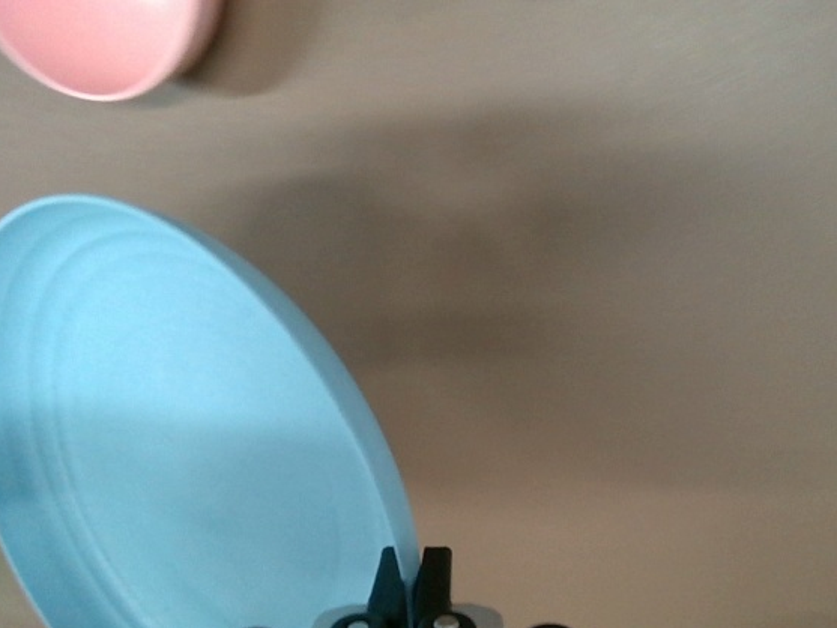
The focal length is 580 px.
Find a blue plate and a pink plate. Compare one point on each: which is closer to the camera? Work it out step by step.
Blue plate: pixel (190, 484), depth ~ 20.2 cm
Pink plate: pixel (89, 48), depth ~ 31.6 cm
Depths: 20.2 < 31.6
Answer: blue plate
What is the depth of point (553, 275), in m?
0.34
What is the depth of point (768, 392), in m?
0.34
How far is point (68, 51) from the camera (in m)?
0.31
